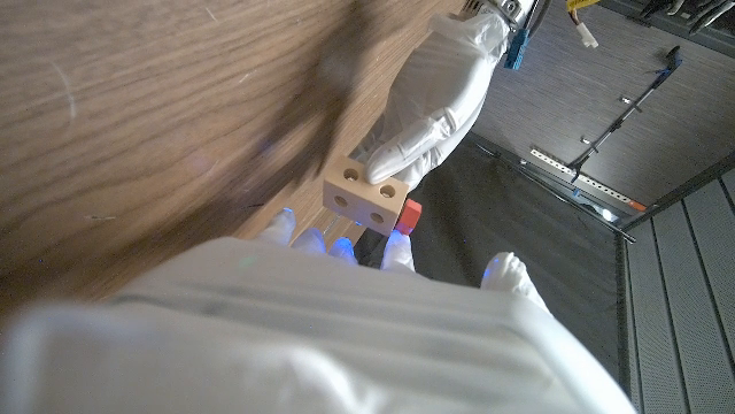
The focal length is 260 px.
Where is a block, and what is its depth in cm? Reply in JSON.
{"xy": [369, 202], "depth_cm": 21.5}
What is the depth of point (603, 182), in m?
1.918
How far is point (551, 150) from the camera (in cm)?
198.4
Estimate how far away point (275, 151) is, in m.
0.228
